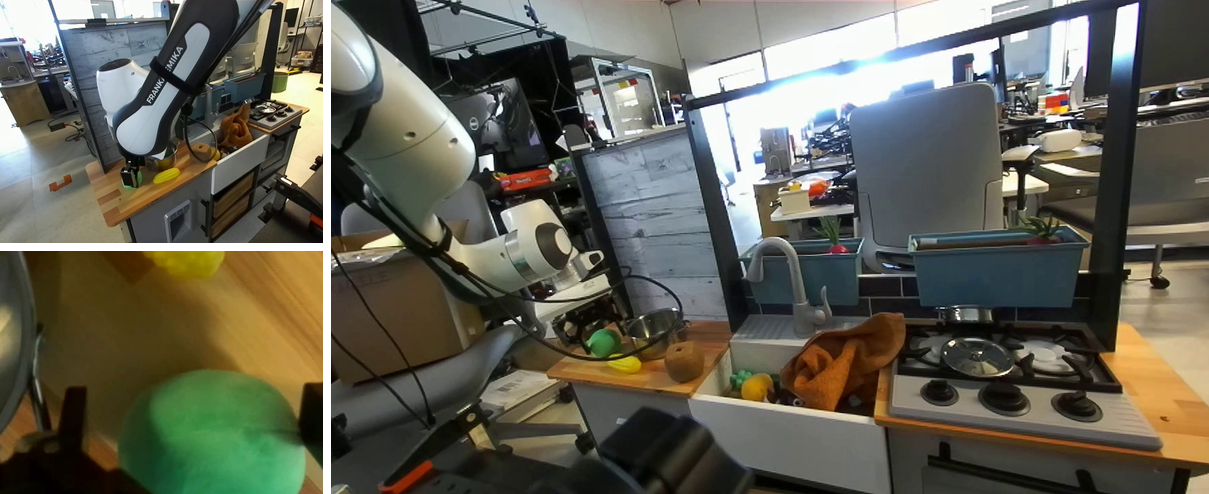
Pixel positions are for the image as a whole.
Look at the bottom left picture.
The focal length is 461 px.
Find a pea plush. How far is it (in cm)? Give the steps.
Pixel: (210, 440)
Endpoints: (118, 441), (299, 438)
Size in pixels = √((299 - 118)² + (441 - 438)²) = 181 px
Actual size ≈ 6.4 cm
Distance = focal length · actual size / size in pixels = 461 · 6.4 / 181 = 16.3 cm
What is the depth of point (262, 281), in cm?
17.4
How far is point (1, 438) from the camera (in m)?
0.220
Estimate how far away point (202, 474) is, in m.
0.149
